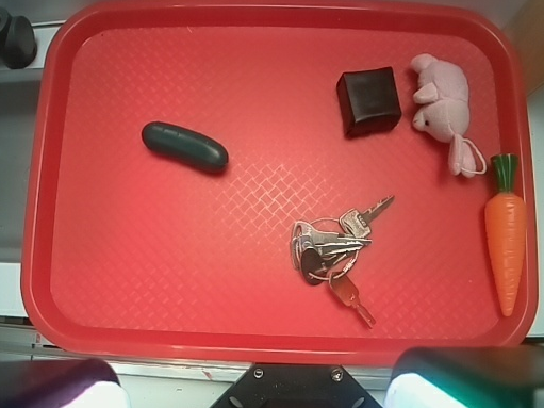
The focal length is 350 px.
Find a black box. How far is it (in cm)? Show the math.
Location: (369, 99)
Edge pixels: (363, 70), (374, 132)
Apparent span = sqrt((374 - 363)**2 + (132 - 70)**2) = 63 px
True span ~ 5.0 cm
Depth = focal length * true span / apparent span = 350 * 5.0 / 63 = 27.8 cm
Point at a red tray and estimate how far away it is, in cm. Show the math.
Location: (136, 302)
Edge pixels: (31, 175), (532, 186)
Apparent span = sqrt((532 - 31)**2 + (186 - 175)**2) = 501 px
True span ~ 41.4 cm
Depth = focal length * true span / apparent span = 350 * 41.4 / 501 = 28.9 cm
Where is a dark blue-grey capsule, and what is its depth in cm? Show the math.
Location: (185, 147)
Edge pixels: (143, 130), (228, 162)
Apparent span = sqrt((228 - 143)**2 + (162 - 130)**2) = 91 px
True span ~ 7.5 cm
Depth = focal length * true span / apparent span = 350 * 7.5 / 91 = 28.8 cm
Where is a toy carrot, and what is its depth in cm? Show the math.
Location: (506, 234)
Edge pixels: (485, 234), (525, 234)
Apparent span = 525 - 485 = 40 px
True span ~ 2.9 cm
Depth = focal length * true span / apparent span = 350 * 2.9 / 40 = 25.4 cm
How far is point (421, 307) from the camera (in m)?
0.28
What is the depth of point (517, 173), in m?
0.27
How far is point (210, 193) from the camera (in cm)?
29.4
